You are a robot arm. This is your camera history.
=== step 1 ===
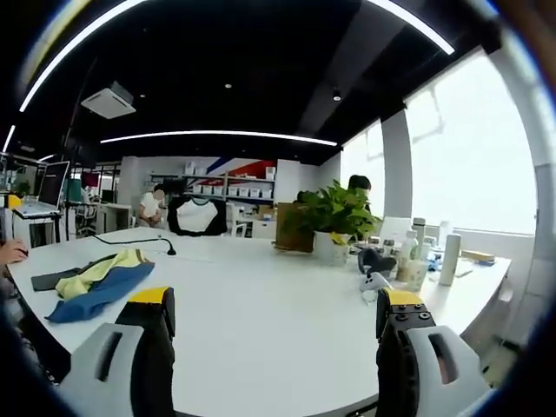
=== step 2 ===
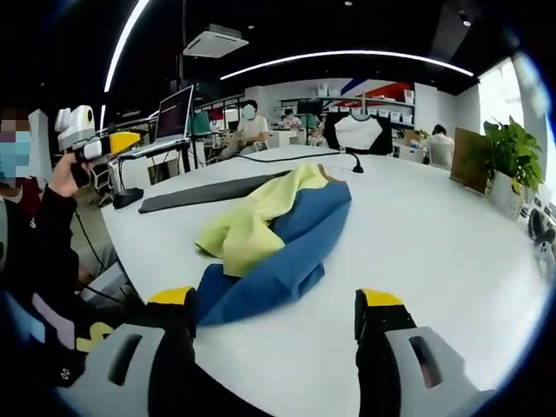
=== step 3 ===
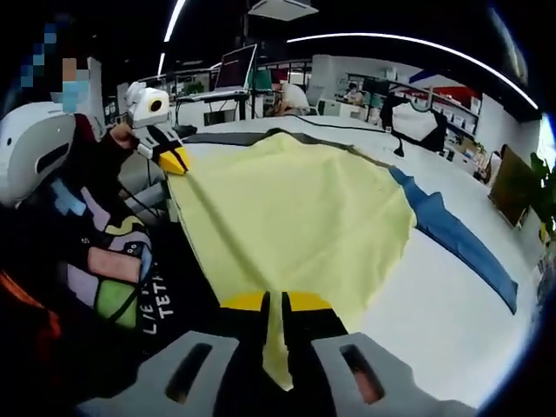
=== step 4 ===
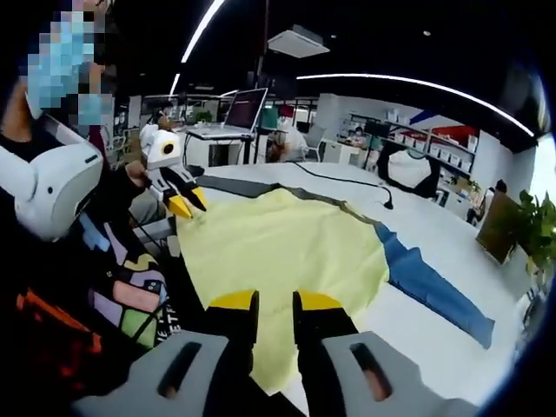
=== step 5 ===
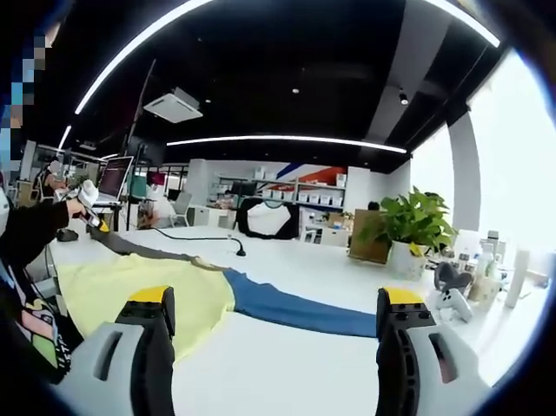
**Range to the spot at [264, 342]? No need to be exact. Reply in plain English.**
Seen from the camera, the spot at [264, 342] lies at a depth of 0.2 metres.

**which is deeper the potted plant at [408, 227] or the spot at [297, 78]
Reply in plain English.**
Between the potted plant at [408, 227] and the spot at [297, 78], the greater distance from the camera belongs to the spot at [297, 78].

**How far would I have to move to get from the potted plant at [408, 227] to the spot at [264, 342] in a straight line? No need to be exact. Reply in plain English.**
Measured in 3D, the distance from the potted plant at [408, 227] to the spot at [264, 342] is 0.6 metres.

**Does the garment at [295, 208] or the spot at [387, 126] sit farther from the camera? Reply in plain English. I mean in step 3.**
For the garment at [295, 208] versus the spot at [387, 126], the deeper object is the spot at [387, 126].

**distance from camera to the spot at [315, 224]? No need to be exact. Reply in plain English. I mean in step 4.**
The spot at [315, 224] sits 0.4 metres from the camera.

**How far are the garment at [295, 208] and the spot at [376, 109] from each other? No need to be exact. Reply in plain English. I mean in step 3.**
Between the garment at [295, 208] and the spot at [376, 109], the distance is 4.2 metres.

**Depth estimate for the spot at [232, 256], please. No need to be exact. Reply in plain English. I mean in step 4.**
From the lens, the spot at [232, 256] is about 0.3 metres away.

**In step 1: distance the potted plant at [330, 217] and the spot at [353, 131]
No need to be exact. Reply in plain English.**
Taking depth into account, the potted plant at [330, 217] and the spot at [353, 131] are 3.5 metres apart.

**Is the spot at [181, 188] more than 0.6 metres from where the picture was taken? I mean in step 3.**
nope

